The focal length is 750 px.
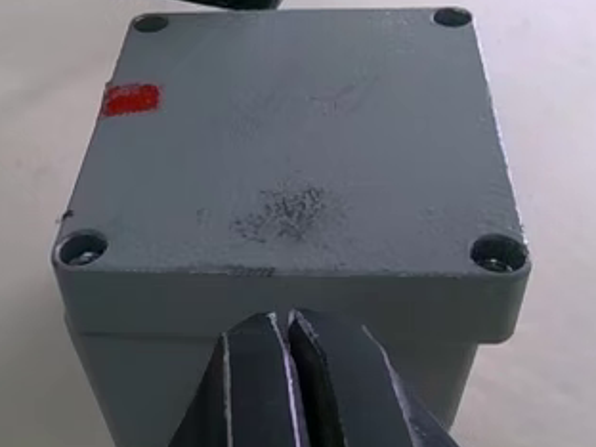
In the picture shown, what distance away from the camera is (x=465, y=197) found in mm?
120

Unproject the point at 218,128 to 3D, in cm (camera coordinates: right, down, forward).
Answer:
(-1.4, -1.6, 13.3)

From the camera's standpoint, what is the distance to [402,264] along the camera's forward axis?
107 millimetres

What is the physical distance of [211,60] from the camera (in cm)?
15.1

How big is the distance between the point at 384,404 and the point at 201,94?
0.09 meters

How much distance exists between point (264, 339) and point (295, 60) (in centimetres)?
7.5

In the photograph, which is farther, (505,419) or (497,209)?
(505,419)

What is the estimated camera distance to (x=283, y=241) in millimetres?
109

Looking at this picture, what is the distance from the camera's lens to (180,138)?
13.2cm

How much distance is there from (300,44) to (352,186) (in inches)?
1.76

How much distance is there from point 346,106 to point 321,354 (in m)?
0.07

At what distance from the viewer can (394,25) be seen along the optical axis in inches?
6.20

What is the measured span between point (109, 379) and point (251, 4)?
94mm

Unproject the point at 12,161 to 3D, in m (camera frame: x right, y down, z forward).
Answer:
(-0.088, -0.019, 0.227)

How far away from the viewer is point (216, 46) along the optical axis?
0.15m

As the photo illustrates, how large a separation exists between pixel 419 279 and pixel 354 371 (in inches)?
1.21

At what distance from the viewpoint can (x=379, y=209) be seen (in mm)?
116

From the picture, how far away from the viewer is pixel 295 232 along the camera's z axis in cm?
11.1

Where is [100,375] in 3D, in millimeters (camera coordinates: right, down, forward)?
(-36, 27, 130)
